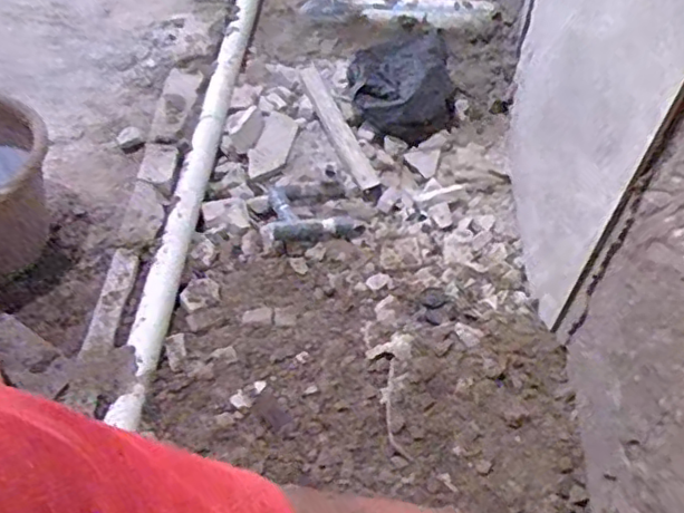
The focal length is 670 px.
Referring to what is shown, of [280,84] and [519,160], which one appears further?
[280,84]

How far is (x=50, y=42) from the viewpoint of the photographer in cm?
167.5

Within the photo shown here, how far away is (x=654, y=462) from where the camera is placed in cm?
64.1

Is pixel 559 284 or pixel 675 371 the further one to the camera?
pixel 559 284

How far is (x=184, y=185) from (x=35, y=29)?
839mm

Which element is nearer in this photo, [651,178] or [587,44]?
[651,178]

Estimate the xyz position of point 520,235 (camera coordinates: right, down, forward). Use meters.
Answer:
(0.308, -0.036, 1.142)

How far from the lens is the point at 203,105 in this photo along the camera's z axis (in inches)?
52.22

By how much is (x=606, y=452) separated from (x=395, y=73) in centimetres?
83.2

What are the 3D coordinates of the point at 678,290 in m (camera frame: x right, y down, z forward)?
(0.318, 0.032, 0.617)

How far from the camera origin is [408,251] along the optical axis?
1.143m

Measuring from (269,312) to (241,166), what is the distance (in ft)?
1.129

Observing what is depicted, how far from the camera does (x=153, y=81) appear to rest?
1.512 meters

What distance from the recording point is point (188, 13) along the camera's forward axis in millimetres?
1612

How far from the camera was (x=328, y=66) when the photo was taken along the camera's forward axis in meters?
1.496

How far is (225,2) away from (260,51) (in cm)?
19.5

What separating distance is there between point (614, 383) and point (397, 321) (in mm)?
346

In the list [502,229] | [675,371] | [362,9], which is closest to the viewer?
[675,371]

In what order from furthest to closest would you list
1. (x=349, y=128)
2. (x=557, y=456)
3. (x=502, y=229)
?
(x=349, y=128), (x=502, y=229), (x=557, y=456)

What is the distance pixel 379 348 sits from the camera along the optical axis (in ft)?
3.170

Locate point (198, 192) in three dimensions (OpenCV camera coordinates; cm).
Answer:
(-25.4, -11.3, 119.8)

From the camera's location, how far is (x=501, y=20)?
1488mm

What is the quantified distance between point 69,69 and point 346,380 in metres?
1.065
